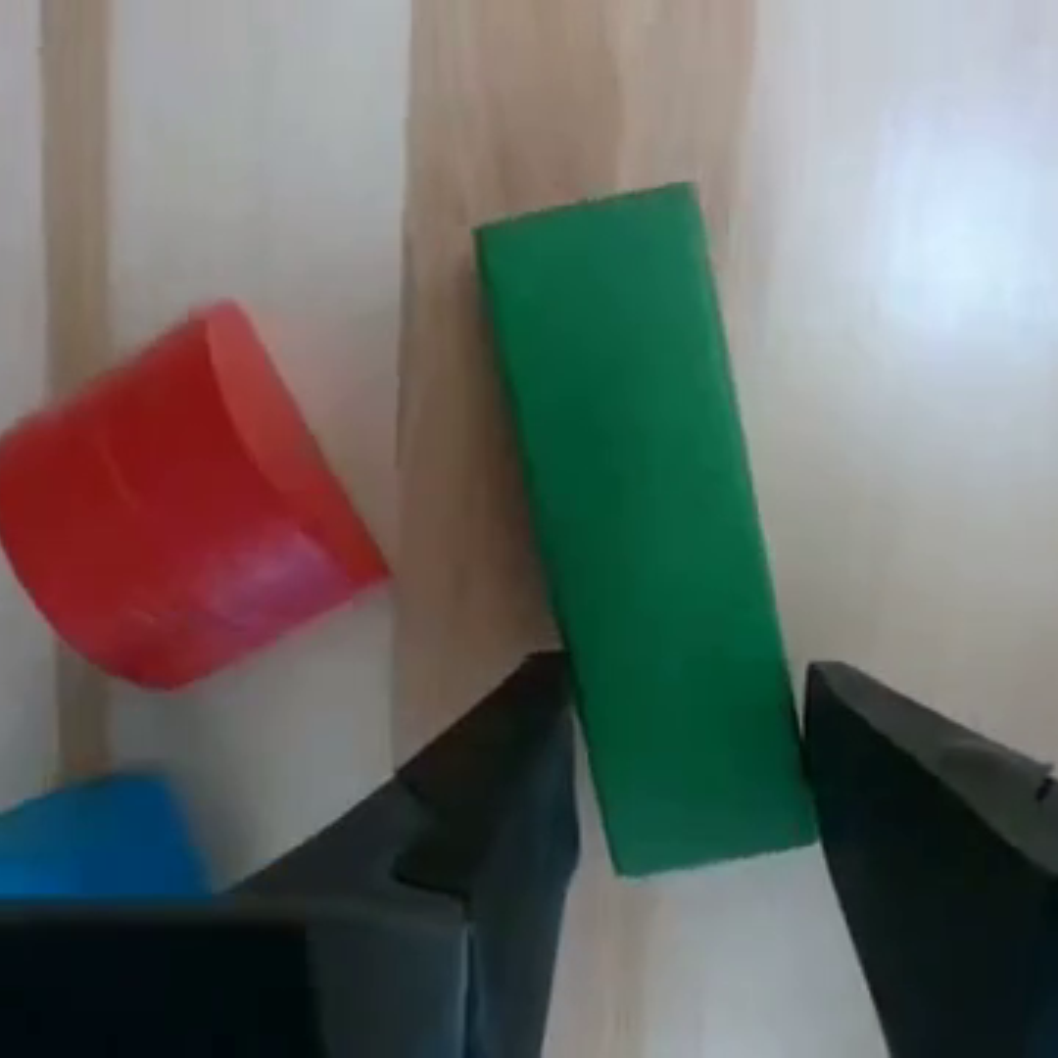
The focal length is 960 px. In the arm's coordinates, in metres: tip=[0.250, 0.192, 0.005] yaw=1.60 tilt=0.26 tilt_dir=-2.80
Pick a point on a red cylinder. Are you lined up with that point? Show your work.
Red cylinder: pixel (177, 492)
Going straight down, the gripper lands at: (692, 696)
Error right in the picture ≈ -0.054 m
Error up in the picture ≈ 0.024 m
Picture right, in the arm's axes = (cos(yaw), sin(yaw)) = (cos(1.60), sin(1.60)) = (-0.029, 1.000)
Picture up, in the arm's axes = (-sin(yaw), cos(yaw)) = (-1.000, -0.029)
Move = error right × picture right + error up × picture up = -0.054 × (-0.029, 1.000) + 0.024 × (-1.000, -0.029) = (-0.022, -0.055) m
Goal = tip + move = (0.250, 0.192) + (-0.022, -0.055) = (0.228, 0.137) m
Length of the move = √((-0.022)² + (-0.055)²) = 0.059 m
Lined up (within 0.02 m)? 0.059 ≥ 0.02, so no
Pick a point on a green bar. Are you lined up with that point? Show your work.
Green bar: pixel (633, 515)
Going straight down, the gripper lands at: (692, 696)
Error right in the picture ≈ -0.006 m
Error up in the picture ≈ 0.021 m
Picture right, in the arm's axes = (cos(yaw), sin(yaw)) = (cos(1.60), sin(1.60)) = (-0.029, 1.000)
Picture up, in the arm's axes = (-sin(yaw), cos(yaw)) = (-1.000, -0.029)
Move = error right × picture right + error up × picture up = -0.006 × (-0.029, 1.000) + 0.021 × (-1.000, -0.029) = (-0.021, -0.007) m
Goal = tip + move = (0.250, 0.192) + (-0.021, -0.007) = (0.229, 0.185) m
Length of the move = √((-0.021)² + (-0.007)²) = 0.022 m
Lined up (within 0.02 m)? 0.022 ≥ 0.02, so no
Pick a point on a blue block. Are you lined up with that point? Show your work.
Blue block: pixel (60, 839)
Going straight down, the gripper lands at: (692, 696)
Error right in the picture ≈ -0.072 m
Error up in the picture ≈ -0.017 m
Picture right, in the arm's axes = (cos(yaw), sin(yaw)) = (cos(1.60), sin(1.60)) = (-0.029, 1.000)
Picture up, in the arm's axes = (-sin(yaw), cos(yaw)) = (-1.000, -0.029)
Move = error right × picture right + error up × picture up = -0.072 × (-0.029, 1.000) + (-0.017) × (-1.000, -0.029) = (0.019, -0.072) m
Goal = tip + move = (0.250, 0.192) + (0.019, -0.072) = (0.269, 0.120) m
Length of the move = √(0.019² + (-0.072)²) = 0.074 m
Lined up (within 0.02 m)? 0.074 ≥ 0.02, so no
